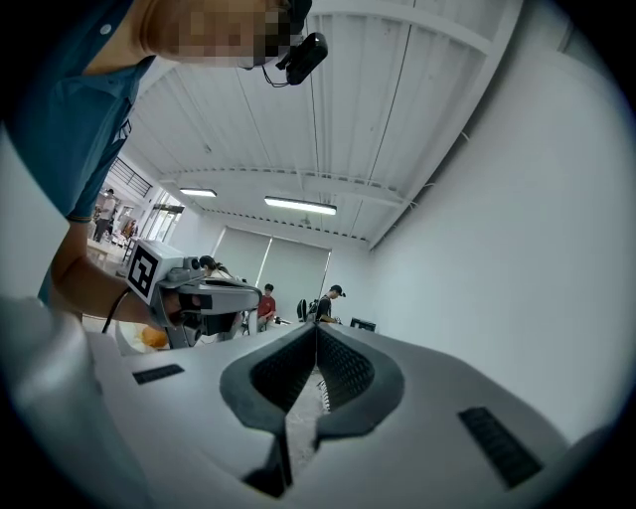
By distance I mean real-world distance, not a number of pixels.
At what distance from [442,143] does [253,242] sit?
4310 millimetres

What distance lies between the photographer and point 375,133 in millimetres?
1218

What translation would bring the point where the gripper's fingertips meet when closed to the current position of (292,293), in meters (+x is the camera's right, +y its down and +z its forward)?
(-0.681, 0.946, 3.500)

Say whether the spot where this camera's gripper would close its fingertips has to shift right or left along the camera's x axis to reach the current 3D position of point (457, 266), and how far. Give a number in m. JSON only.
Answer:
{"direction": "right", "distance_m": 1.016}

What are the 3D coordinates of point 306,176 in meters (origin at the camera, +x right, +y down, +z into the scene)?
(-0.200, -1.108, 2.016)

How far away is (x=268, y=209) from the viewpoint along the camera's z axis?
130.11 inches

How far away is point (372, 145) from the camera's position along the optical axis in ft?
4.452

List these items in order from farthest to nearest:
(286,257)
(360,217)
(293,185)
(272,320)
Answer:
1. (286,257)
2. (272,320)
3. (360,217)
4. (293,185)

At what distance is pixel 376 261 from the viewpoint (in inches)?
127.12

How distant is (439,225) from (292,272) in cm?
323.0

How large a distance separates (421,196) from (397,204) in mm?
324

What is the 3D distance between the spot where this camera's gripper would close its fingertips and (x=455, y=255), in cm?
132.0

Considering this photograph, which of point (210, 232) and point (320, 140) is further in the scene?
point (210, 232)

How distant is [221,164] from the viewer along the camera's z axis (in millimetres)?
2038

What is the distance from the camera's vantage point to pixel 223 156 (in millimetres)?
1866

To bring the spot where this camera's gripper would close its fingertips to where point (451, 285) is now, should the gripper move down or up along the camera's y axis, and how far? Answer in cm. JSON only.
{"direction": "down", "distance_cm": 19.0}

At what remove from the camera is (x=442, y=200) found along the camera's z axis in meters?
1.168

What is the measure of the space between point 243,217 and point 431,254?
4417mm

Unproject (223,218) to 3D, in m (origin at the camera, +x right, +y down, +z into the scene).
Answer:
(-2.992, -1.082, 4.084)

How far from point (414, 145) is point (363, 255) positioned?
8.697 feet

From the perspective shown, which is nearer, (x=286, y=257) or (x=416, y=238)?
(x=416, y=238)

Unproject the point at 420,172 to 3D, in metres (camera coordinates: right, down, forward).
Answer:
(1.090, -0.881, 1.340)

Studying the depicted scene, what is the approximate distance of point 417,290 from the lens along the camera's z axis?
4.503 ft

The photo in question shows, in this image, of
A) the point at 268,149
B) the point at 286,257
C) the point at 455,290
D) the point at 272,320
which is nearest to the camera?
the point at 455,290

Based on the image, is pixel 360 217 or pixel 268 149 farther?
pixel 360 217

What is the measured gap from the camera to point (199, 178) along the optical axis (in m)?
2.240

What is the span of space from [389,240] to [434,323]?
6.215ft
